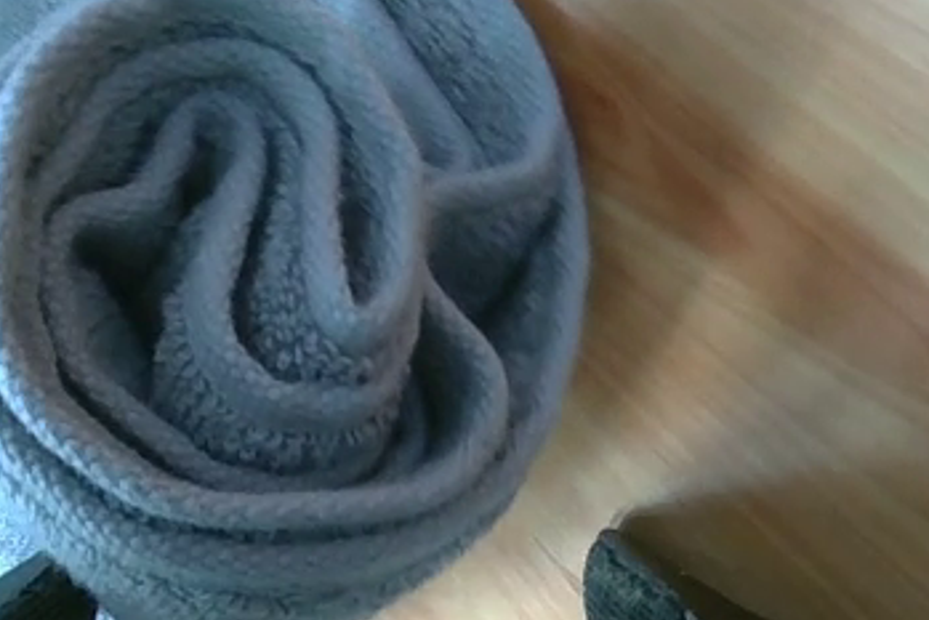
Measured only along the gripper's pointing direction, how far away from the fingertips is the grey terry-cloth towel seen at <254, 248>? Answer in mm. 9
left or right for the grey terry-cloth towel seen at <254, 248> left
